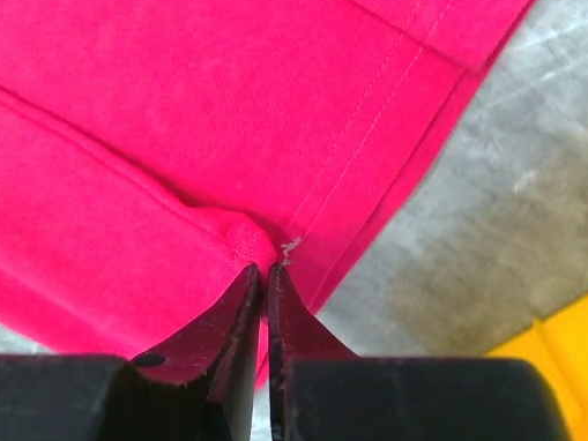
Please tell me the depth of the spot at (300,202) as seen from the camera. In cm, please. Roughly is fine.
I'd say 15 cm.
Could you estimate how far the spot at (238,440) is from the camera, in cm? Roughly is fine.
Its depth is about 7 cm.
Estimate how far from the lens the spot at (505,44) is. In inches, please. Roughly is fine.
The spot at (505,44) sits about 5 in away.
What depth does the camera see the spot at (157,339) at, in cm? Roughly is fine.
That's 18 cm.
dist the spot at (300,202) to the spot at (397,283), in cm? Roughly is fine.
5 cm
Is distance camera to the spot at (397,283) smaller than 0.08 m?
No
